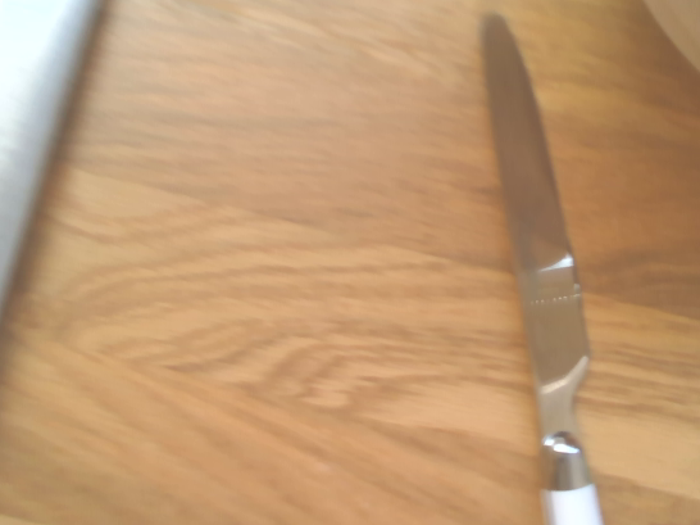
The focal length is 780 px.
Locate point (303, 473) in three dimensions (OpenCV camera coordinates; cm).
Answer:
(-1.3, 6.0, 22.4)

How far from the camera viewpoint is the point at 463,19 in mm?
228

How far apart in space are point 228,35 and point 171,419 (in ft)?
0.369

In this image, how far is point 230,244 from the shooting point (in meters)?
0.226

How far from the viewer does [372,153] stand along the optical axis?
0.227m

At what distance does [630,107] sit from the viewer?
0.749 feet

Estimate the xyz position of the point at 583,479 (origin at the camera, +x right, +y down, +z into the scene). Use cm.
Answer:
(6.5, 6.1, 22.0)

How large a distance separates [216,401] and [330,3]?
0.395ft

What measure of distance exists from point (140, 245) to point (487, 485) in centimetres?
12.2

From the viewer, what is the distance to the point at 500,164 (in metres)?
0.228

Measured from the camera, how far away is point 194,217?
0.741ft

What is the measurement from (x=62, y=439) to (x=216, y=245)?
0.231 ft

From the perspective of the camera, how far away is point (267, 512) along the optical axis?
224 mm

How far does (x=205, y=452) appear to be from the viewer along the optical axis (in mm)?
224

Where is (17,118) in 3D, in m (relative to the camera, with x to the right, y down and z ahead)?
(-0.093, -0.040, 0.218)

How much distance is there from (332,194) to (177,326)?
0.194 ft

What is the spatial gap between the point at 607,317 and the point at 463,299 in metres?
0.042

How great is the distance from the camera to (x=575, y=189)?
0.747 ft
